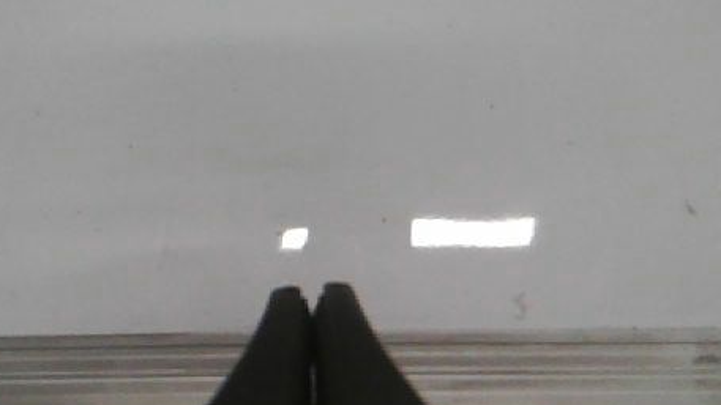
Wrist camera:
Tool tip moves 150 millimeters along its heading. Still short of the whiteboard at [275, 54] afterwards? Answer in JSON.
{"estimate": false}
